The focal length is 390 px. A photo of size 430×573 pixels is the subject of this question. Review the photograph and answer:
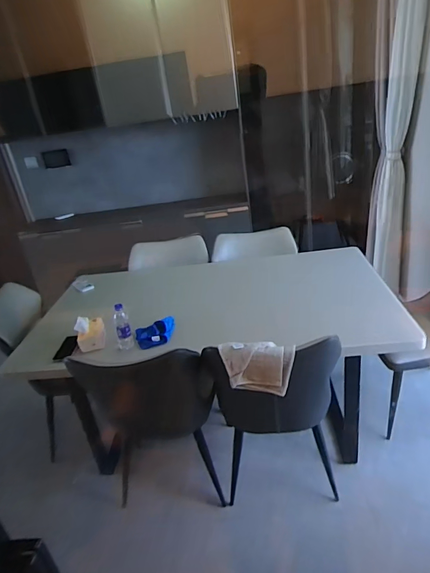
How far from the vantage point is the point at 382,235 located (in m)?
2.56

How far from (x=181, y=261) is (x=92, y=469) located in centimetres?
110.4

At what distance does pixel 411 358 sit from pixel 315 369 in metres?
0.57

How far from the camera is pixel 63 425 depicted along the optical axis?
1790mm

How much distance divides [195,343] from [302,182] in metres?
1.29

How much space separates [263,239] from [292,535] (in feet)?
4.56

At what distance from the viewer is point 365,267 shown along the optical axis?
2130 millimetres

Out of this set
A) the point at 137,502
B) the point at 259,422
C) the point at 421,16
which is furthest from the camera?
the point at 421,16

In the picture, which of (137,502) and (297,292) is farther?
(297,292)

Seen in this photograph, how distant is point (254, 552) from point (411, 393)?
107.3 cm

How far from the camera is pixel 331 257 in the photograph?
2.17 m

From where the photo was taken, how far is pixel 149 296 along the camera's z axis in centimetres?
211.5

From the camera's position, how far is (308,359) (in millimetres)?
1319

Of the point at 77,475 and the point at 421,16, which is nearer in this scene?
the point at 77,475

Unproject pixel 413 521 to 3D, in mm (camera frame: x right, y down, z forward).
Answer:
(759, 897, 1495)

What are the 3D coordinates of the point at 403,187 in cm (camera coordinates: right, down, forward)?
(120.4, -63.7, 250.5)

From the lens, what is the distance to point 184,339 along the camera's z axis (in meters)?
2.22

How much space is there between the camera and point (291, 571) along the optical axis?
1429 millimetres

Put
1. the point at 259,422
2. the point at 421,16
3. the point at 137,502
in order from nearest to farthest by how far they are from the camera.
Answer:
the point at 259,422
the point at 137,502
the point at 421,16

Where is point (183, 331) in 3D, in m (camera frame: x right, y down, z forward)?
(-0.179, 0.256, 2.216)

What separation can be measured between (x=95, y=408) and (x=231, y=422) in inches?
23.29

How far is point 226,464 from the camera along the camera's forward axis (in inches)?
70.02

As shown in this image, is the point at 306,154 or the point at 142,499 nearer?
the point at 142,499
